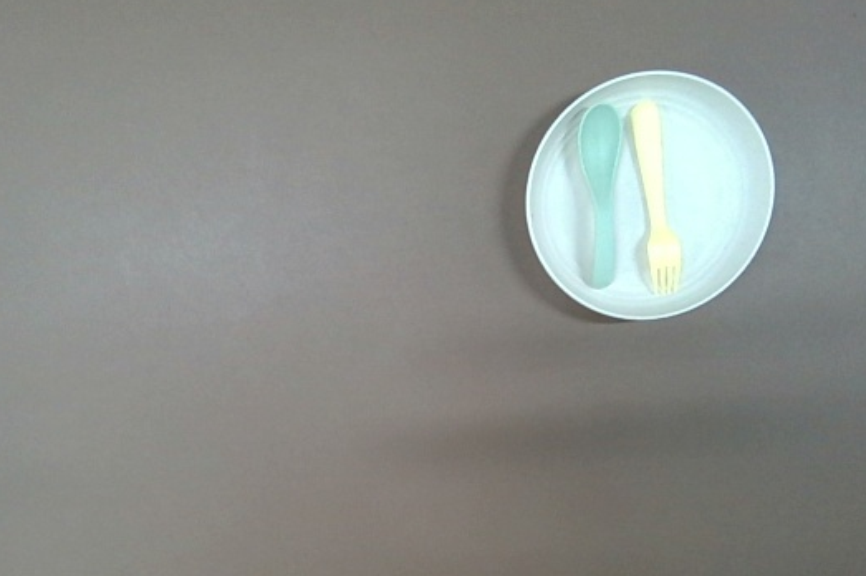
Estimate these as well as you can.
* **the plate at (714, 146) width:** 203 millimeters.
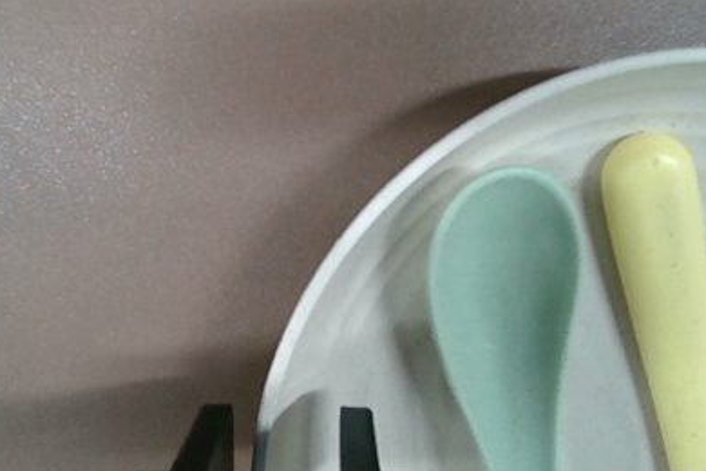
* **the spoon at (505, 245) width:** 32 millimeters.
